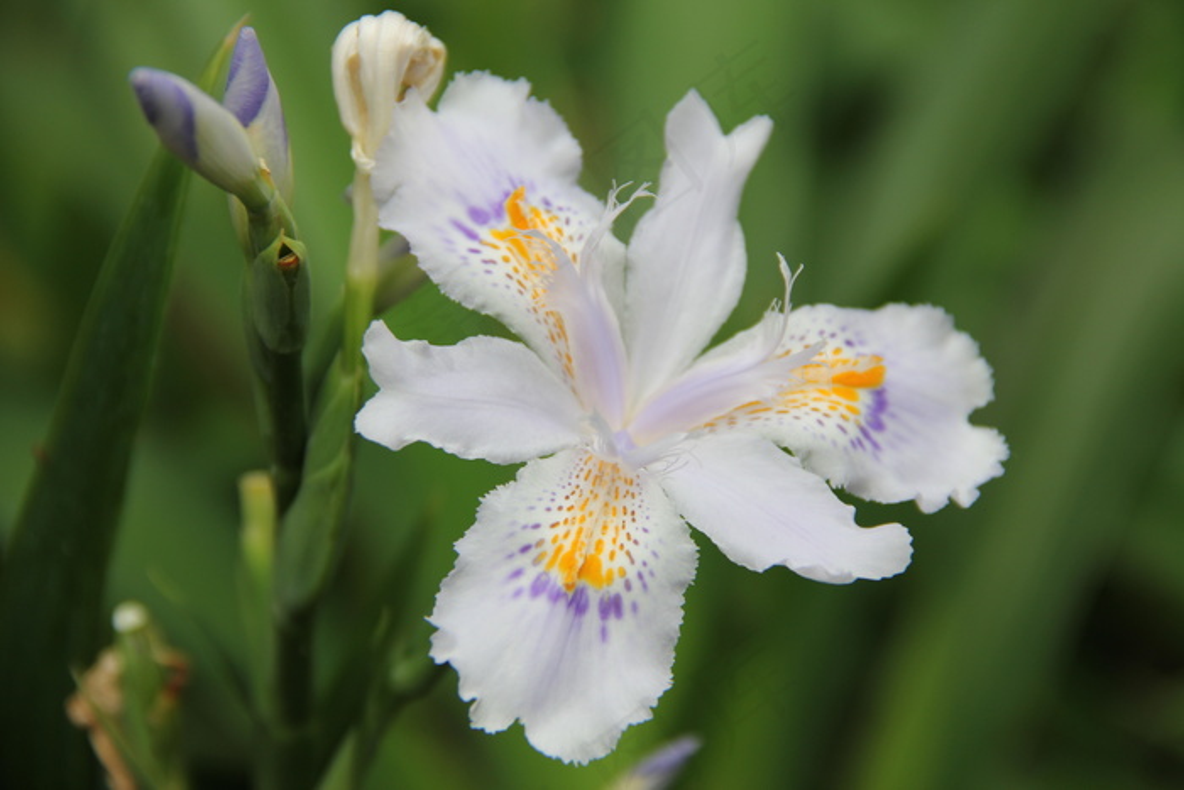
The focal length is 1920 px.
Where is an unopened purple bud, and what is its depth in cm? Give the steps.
Pixel: (259, 109)
Edge pixels: (239, 32), (288, 200)
Apparent size = √((288 - 239)² + (200 - 32)²) = 175 px
Real size ≈ 1.4 cm
Distance from the camera = focal length × real size / apparent size = 1920 × 1.4 / 175 = 15.4 cm
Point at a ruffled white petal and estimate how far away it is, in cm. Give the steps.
Pixel: (565, 603)
Edge pixels: (535, 745), (602, 460)
Apparent size = √((602 - 535)² + (745 - 460)²) = 293 px
Real size ≈ 2.3 cm
Distance from the camera = focal length × real size / apparent size = 1920 × 2.3 / 293 = 15.1 cm
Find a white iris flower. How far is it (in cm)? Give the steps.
Pixel: (636, 405)
Edge pixels: (418, 95), (748, 567)
Apparent size = √((748 - 418)² + (567 - 95)²) = 576 px
Real size ≈ 5.0 cm
Distance from the camera = focal length × real size / apparent size = 1920 × 5.0 / 576 = 16.7 cm
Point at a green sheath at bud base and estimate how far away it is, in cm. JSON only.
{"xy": [279, 295], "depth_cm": 15.0}
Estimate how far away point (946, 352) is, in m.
0.183
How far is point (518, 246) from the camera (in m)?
0.172
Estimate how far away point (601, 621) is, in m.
0.152
